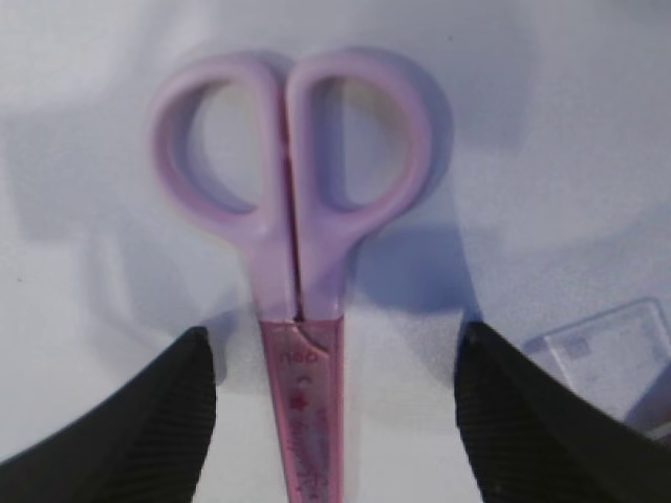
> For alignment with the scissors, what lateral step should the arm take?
8 mm to the left.
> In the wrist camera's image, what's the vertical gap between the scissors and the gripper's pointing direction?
28 mm up.
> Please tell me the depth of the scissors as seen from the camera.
~106 mm.
